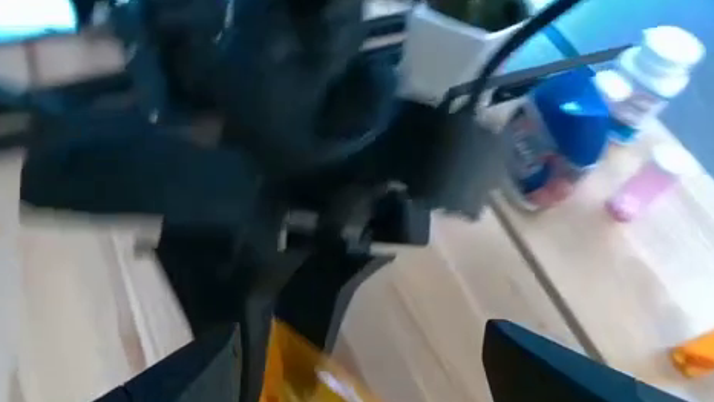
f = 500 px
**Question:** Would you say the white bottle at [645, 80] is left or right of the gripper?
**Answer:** right

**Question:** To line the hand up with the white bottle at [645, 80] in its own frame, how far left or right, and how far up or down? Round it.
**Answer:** right: 0.23 metres, then up: 0.05 metres

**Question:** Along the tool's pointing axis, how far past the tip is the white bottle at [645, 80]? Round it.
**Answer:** approx. 0.30 metres

